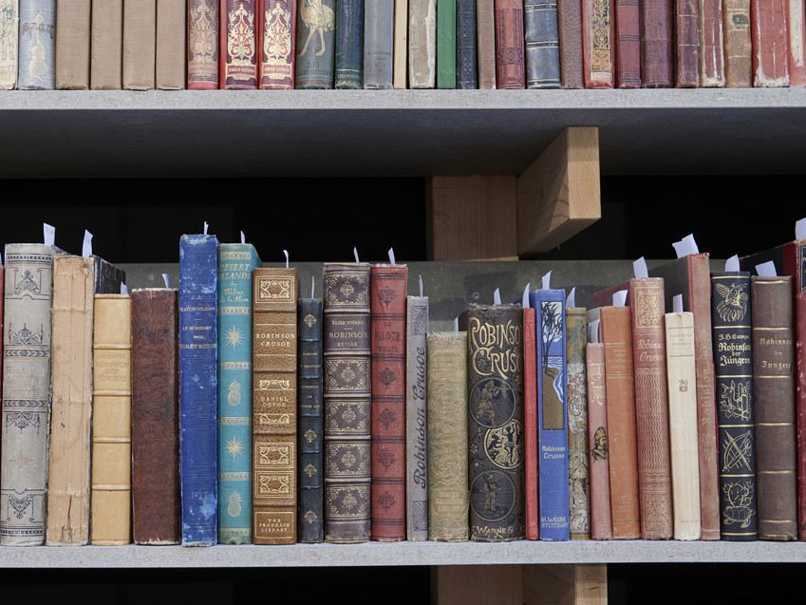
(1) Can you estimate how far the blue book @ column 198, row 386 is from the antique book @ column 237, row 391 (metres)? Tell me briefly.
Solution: Around 0.027 metres.
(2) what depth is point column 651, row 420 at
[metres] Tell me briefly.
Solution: The camera is 0.697 metres from point column 651, row 420.
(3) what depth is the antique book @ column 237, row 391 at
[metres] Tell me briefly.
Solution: Close to 0.691 metres.
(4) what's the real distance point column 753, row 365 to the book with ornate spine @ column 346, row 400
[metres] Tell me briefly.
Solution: Best guess: 0.291 metres.
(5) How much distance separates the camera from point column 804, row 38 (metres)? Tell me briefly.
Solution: Approximately 0.716 metres.
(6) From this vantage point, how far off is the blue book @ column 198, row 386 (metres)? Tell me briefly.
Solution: Maybe 0.687 metres.
